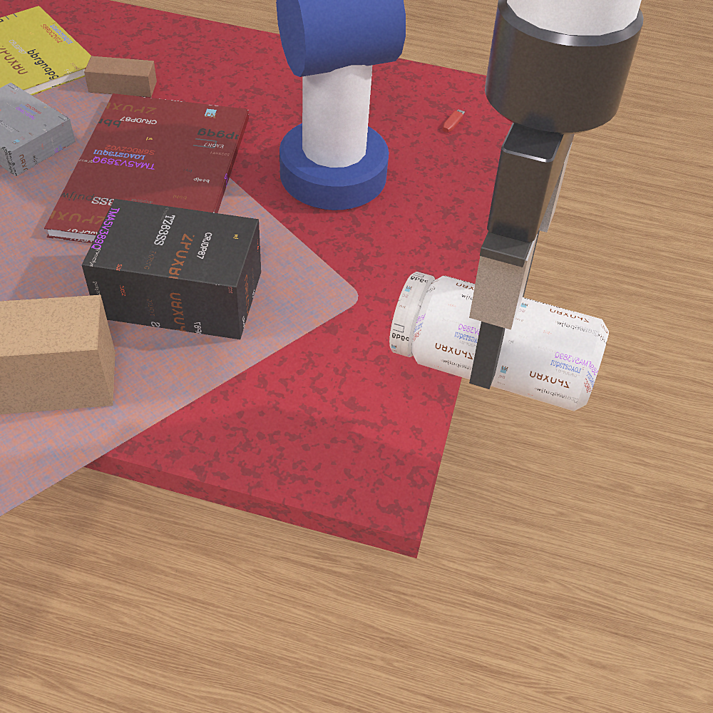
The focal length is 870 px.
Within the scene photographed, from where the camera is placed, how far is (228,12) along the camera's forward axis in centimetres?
217.1

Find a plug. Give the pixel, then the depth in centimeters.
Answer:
(453,120), 87.3 centimeters

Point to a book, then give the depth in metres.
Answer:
[150, 161], 0.802 metres

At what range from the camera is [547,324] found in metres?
0.528

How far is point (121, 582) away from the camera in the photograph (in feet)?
3.985

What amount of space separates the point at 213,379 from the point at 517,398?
881 millimetres

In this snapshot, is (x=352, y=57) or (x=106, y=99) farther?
(x=106, y=99)

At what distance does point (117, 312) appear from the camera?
2.242 ft

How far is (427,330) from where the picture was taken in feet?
1.773

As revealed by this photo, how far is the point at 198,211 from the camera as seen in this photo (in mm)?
689

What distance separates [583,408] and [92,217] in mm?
948

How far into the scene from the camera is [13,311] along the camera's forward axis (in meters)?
0.606

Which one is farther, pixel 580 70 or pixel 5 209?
pixel 5 209

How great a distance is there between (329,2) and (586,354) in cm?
33.7

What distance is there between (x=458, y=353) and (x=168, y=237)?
0.260 metres

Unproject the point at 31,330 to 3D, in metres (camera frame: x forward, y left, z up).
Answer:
(0.597, 0.224, 0.018)

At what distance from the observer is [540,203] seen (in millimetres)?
414

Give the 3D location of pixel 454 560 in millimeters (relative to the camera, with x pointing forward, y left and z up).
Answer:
(1262, -142, -297)

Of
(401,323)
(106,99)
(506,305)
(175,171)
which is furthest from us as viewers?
(106,99)
